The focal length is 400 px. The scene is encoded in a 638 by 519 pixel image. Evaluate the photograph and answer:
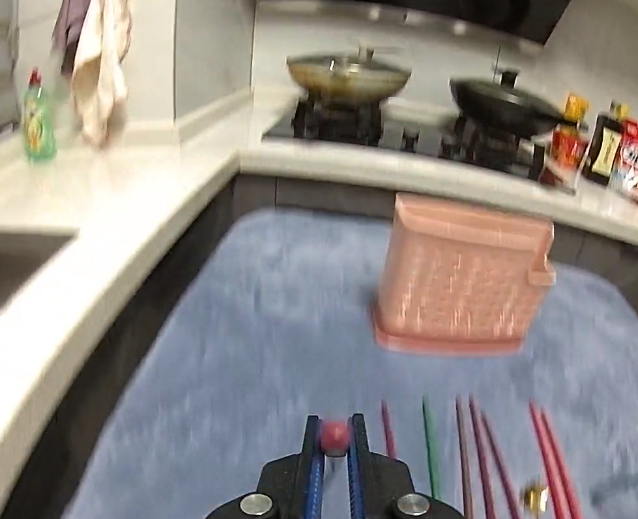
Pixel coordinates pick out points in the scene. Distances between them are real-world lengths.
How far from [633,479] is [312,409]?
34.8 cm

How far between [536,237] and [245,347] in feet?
1.135

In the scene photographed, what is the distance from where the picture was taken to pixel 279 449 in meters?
0.299

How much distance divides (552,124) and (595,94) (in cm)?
54.3

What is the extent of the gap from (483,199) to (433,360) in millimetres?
487

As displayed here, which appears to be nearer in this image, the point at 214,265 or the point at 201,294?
the point at 201,294

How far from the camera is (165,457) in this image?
28.0cm

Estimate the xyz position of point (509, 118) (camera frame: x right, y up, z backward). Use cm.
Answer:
(45.5, 35.9, -86.2)

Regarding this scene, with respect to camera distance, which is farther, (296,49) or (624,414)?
(296,49)

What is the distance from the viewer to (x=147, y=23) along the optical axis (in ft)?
2.174

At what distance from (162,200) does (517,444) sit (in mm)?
550

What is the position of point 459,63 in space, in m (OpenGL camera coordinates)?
(0.441, 0.656, -1.146)

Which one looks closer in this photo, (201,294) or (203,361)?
(203,361)

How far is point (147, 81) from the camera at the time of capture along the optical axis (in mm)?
727

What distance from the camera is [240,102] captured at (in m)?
1.151

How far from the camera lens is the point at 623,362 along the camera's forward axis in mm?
422

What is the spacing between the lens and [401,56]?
116.5cm

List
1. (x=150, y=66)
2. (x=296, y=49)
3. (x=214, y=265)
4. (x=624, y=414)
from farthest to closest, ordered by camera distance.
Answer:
(x=296, y=49)
(x=150, y=66)
(x=214, y=265)
(x=624, y=414)

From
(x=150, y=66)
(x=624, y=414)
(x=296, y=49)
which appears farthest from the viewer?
(x=296, y=49)

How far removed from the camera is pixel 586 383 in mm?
387

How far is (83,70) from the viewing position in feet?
2.139

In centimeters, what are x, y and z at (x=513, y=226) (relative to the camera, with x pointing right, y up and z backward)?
(21.3, 4.2, -40.7)

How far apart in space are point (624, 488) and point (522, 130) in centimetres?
85.5
